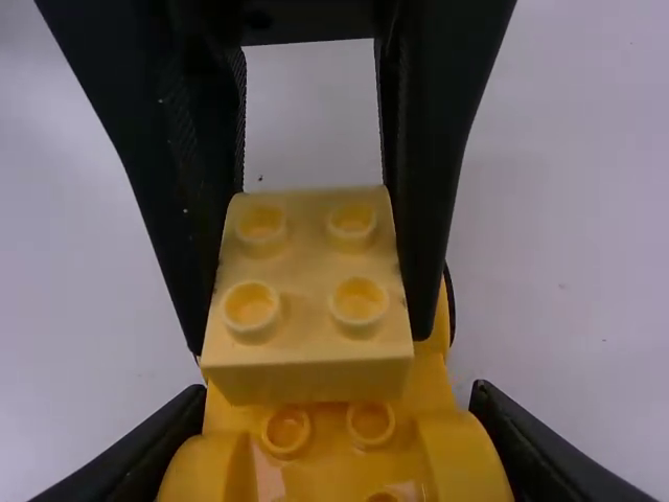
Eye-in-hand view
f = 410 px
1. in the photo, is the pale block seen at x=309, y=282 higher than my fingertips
Yes.
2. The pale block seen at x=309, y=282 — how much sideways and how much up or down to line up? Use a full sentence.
The end effector points straight at the pale block seen at x=309, y=282 after shifting 0.005 m to the left and 0.035 m up.
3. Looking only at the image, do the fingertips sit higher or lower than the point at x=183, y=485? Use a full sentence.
The fingertips are higher in the image.
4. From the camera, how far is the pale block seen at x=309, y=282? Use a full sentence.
The range from the camera to the pale block seen at x=309, y=282 is 0.076 m.
